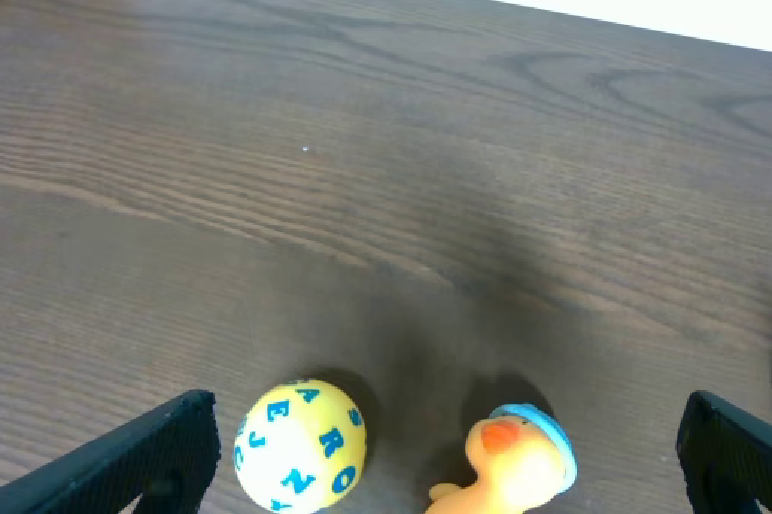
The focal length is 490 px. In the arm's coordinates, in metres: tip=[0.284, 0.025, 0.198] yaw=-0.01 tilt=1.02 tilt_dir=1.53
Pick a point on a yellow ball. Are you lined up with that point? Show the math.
Yellow ball: pixel (300, 438)
Spot straight below the gripper: (414, 505)
Offset right in the picture ~ -0.056 m
Offset up in the picture ~ 0.022 m
Picture right, in the arm's axes = (cos(yaw), sin(yaw)) = (cos(-0.01), sin(-0.01)) = (1.000, -0.010)
Picture up, in the arm's axes = (-sin(yaw), cos(yaw)) = (0.010, 1.000)
Move = offset right * picture right + offset up * picture up = -0.056 * (1.000, -0.010) + 0.022 * (0.010, 1.000) = (-0.056, 0.023) m
Target = tip + move = (0.284, 0.025) + (-0.056, 0.023) = (0.228, 0.048) m
Distance to move = sqrt((-0.056)**2 + 0.023**2) = 0.061 m
Lined up (within 0.02 m)? 0.061 >= 0.02, so no
